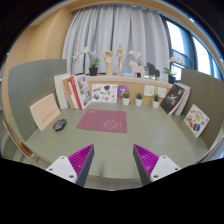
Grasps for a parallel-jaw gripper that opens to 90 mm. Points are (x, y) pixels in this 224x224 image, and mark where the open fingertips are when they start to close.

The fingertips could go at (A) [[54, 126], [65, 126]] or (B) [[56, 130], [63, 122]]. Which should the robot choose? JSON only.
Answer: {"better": "A", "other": "too_narrow"}

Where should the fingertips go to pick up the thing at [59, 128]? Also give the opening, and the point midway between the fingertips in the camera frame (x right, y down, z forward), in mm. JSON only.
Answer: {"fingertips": [[52, 127], [64, 128]], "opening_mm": 90, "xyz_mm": [-293, 91, 403]}

